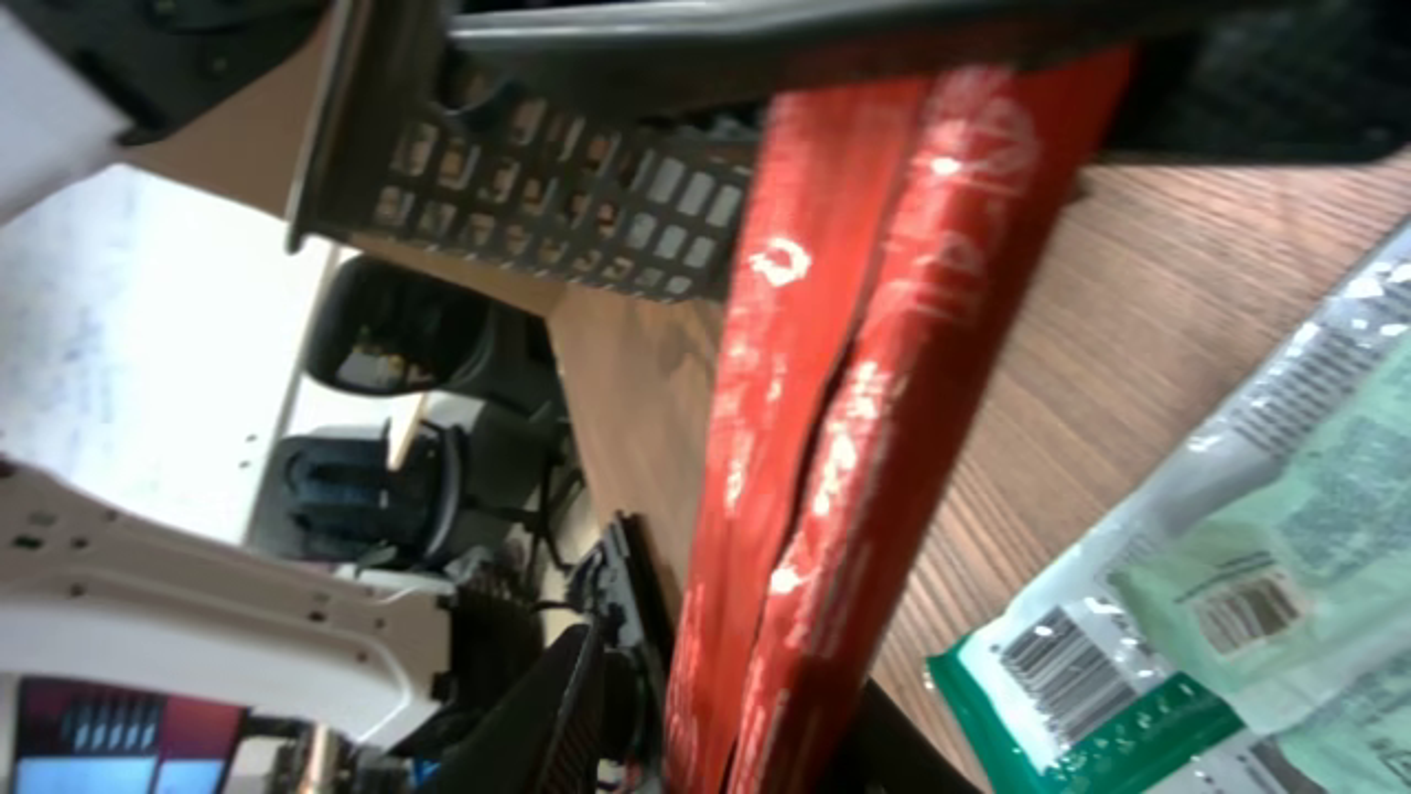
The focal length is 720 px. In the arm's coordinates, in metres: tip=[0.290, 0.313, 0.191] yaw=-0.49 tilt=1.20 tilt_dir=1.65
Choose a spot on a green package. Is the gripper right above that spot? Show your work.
Green package: pixel (1271, 598)
Going straight down, the gripper lands at: (1247, 711)
Error right in the picture ≈ 0.015 m
Error up in the picture ≈ 0.025 m
Picture right, in the arm's axes = (cos(yaw), sin(yaw)) = (cos(-0.49), sin(-0.49)) = (0.882, -0.471)
Picture up, in the arm's axes = (-sin(yaw), cos(yaw)) = (0.471, 0.882)
Move = error right × picture right + error up × picture up = 0.015 × (0.882, -0.471) + 0.025 × (0.471, 0.882) = (0.025, 0.015) m
Goal = tip + move = (0.290, 0.313) + (0.025, 0.015) = (0.315, 0.328) m
Distance to move = √(0.025² + 0.015²) = 0.029 m
Lined up (within 0.02 m)? 0.029 ≥ 0.02, so no
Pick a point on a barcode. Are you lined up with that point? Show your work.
Barcode: pixel (1074, 684)
Going straight down, the gripper lands at: (1247, 711)
Error right in the picture ≈ -0.053 m
Error up in the picture ≈ 0.010 m
Picture right, in the arm's axes = (cos(yaw), sin(yaw)) = (cos(-0.49), sin(-0.49)) = (0.882, -0.471)
Picture up, in the arm's axes = (-sin(yaw), cos(yaw)) = (0.471, 0.882)
Move = error right × picture right + error up × picture up = -0.053 × (0.882, -0.471) + 0.010 × (0.471, 0.882) = (-0.042, 0.034) m
Goal = tip + move = (0.290, 0.313) + (-0.042, 0.034) = (0.248, 0.347) m
Distance to move = √((-0.042)² + 0.034²) = 0.054 m
Lined up (within 0.02 m)? 0.054 ≥ 0.02, so no
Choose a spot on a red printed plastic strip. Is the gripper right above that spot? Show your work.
Red printed plastic strip: pixel (922, 133)
Going straight down, the gripper lands at: (1247, 711)
Error right in the picture ≈ 0.063 m, after correcting for the viewing angle (in raw pixels, the point is left of the landing spot)
Error up in the picture ≈ 0.022 m
Picture right, in the arm's axes = (cos(yaw), sin(yaw)) = (cos(-0.49), sin(-0.49)) = (0.882, -0.471)
Picture up, in the arm's axes = (-sin(yaw), cos(yaw)) = (0.471, 0.882)
Move = error right × picture right + error up × picture up = 0.063 × (0.882, -0.471) + 0.022 × (0.471, 0.882) = (0.066, -0.010) m
Goal = tip + move = (0.290, 0.313) + (0.066, -0.010) = (0.356, 0.303) m
Distance to move = √(0.066² + (-0.010)²) = 0.067 m
Lined up (within 0.02 m)? 0.067 ≥ 0.02, so no
